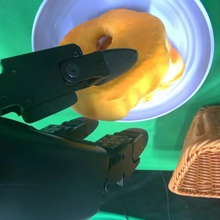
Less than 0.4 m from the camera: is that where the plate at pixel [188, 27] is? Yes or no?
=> yes
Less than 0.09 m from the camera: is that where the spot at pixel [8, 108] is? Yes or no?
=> yes
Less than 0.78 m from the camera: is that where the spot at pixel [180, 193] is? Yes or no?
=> yes
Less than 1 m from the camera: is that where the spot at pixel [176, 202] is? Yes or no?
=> yes
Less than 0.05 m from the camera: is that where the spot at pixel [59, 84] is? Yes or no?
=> no
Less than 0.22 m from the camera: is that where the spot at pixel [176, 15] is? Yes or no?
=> yes
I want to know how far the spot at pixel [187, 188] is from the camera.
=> Depth: 0.32 m.
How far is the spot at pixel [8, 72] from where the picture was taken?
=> Its depth is about 0.07 m.
